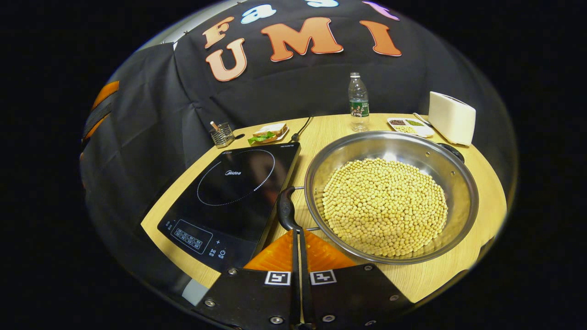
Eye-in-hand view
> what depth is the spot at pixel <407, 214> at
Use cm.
16.3 cm
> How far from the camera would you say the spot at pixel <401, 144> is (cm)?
24.5 cm
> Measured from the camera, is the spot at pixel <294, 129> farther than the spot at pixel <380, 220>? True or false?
True
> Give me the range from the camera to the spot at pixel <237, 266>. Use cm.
13.4 cm
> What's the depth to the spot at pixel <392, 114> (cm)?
51.6 cm
